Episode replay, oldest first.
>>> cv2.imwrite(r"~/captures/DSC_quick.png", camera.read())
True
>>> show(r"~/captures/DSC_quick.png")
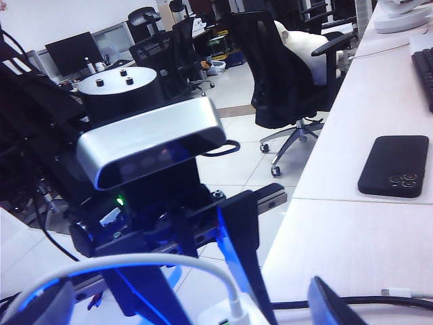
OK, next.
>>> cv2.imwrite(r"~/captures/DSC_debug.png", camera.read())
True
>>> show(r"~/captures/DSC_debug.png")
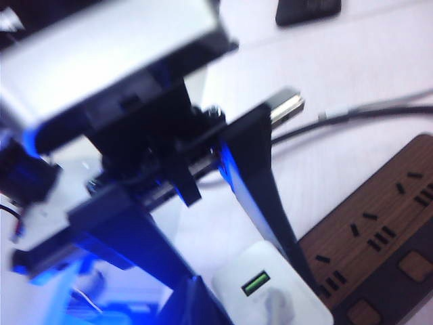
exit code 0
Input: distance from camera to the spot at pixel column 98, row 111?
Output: 0.10 m from the camera.
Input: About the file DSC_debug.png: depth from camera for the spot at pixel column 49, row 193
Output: 0.39 m.
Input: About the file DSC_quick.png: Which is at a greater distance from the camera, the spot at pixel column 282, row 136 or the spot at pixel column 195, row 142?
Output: Probably the spot at pixel column 282, row 136.
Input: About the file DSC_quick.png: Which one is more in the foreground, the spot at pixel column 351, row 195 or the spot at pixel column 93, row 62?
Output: the spot at pixel column 351, row 195
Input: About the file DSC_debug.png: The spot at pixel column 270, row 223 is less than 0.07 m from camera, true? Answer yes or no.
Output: no
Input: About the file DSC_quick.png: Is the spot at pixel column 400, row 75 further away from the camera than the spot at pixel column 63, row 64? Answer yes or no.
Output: no
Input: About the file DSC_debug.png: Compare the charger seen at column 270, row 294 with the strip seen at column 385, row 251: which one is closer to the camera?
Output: I'd say the charger.
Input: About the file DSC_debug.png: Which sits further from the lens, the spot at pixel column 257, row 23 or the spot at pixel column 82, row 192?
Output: Farther: the spot at pixel column 257, row 23
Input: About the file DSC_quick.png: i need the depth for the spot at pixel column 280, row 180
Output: The camera is 1.93 m from the spot at pixel column 280, row 180.
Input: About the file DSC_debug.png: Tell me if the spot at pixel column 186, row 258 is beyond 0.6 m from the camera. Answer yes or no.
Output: no
